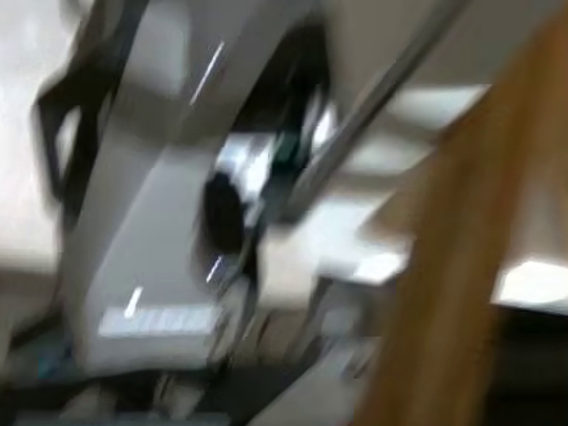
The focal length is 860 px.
In the real scene, the point at x=117, y=396 and the point at x=3, y=142 are separated by 613 mm, point to point.
Checking the point at x=45, y=307 against the point at x=74, y=195, the one with less depth is the point at x=74, y=195.
The direct distance between the point at x=218, y=115 and the point at x=525, y=404 works out to 277 mm.
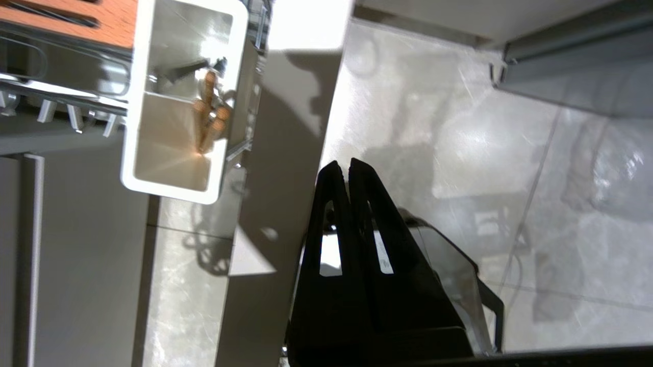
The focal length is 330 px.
In the real scene, the point at x=35, y=187 and the glossy floor tiles near x=448, y=142 are separated by 874 mm, point to point.
Checking the point at x=550, y=312 against the glossy floor tiles near x=448, y=142, the one with less depth is the glossy floor tiles near x=448, y=142.
The direct distance between the point at x=425, y=195 and the point at x=517, y=159 works out to 273 mm.
